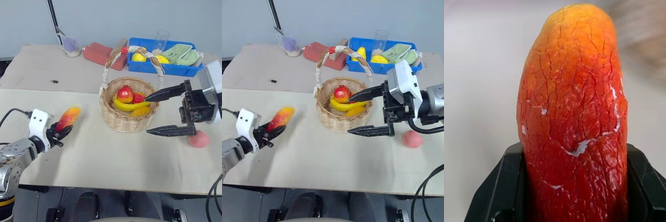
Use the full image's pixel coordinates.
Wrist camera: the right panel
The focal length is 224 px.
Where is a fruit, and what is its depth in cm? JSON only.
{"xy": [573, 135], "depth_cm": 6.3}
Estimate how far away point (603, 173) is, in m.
0.062
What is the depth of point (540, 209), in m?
0.065
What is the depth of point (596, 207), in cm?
6.1
